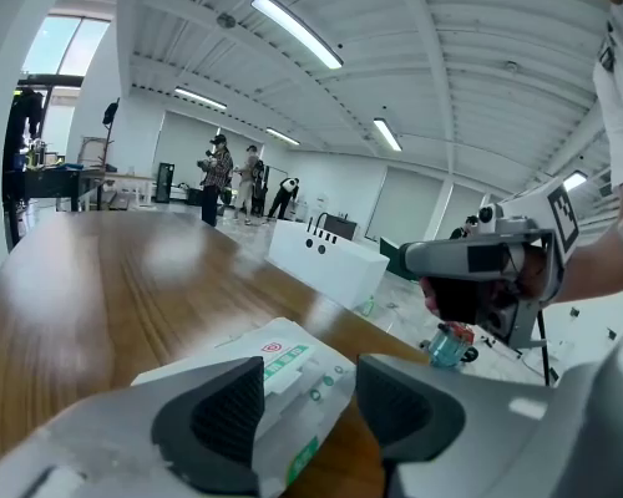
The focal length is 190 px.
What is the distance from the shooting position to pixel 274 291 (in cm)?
35.7

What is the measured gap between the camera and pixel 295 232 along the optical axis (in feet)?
8.02

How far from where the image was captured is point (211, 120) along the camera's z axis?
4.31 m

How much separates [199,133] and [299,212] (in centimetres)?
372.0

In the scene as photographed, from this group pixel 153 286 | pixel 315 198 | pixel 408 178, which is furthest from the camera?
pixel 315 198

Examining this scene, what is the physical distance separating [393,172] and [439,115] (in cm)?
232.1

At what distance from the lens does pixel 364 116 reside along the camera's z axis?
3154 millimetres

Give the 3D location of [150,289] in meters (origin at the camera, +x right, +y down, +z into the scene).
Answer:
(-0.255, 0.061, 0.238)

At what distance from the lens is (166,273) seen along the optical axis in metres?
0.29

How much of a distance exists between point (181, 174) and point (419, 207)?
20.671 ft

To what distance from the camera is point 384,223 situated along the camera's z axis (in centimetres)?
478.3

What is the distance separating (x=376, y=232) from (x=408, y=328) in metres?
3.34

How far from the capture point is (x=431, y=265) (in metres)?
0.13

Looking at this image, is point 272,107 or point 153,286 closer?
point 153,286

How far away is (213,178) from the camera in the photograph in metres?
2.70

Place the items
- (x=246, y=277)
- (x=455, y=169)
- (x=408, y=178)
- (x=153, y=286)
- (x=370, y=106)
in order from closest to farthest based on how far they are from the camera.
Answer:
(x=153, y=286) < (x=246, y=277) < (x=370, y=106) < (x=455, y=169) < (x=408, y=178)

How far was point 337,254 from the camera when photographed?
206.1 centimetres

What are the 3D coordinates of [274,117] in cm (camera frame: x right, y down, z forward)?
(-87.0, -323.0, 408.9)

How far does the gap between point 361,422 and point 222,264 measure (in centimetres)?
38.4

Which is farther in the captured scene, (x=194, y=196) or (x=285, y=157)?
(x=285, y=157)

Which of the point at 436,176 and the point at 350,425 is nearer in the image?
the point at 350,425

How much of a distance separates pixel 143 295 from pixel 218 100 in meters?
5.01

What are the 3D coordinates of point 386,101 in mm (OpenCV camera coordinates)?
(1189, -2337, 2475)
